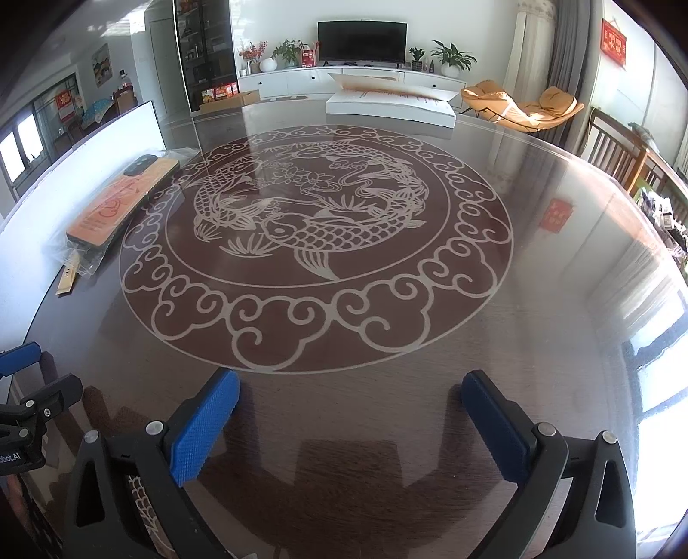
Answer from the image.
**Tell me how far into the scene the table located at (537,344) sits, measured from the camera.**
Roughly 123 mm.

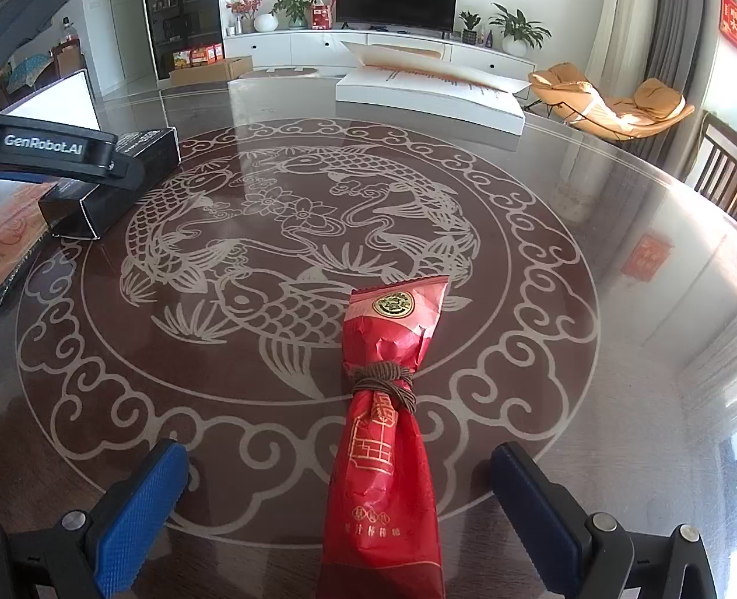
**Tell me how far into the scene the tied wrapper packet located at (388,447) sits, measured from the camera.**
Roughly 86 mm.

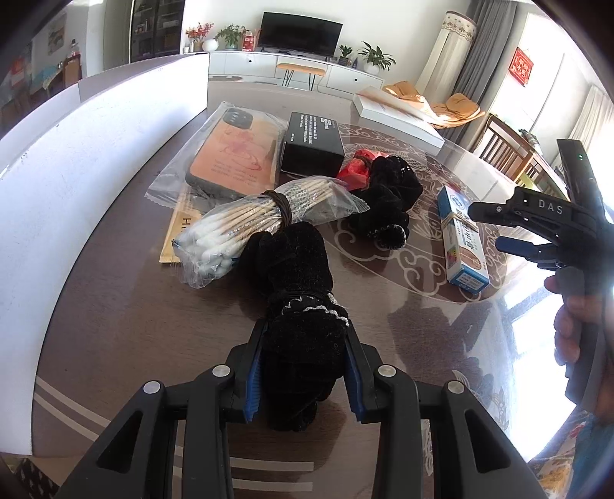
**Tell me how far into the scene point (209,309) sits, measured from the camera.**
Roughly 134 mm.

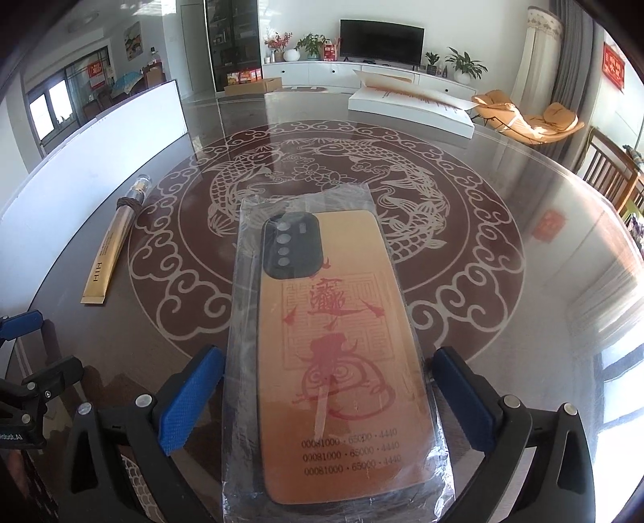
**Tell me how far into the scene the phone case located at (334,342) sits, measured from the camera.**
Roughly 107 mm.

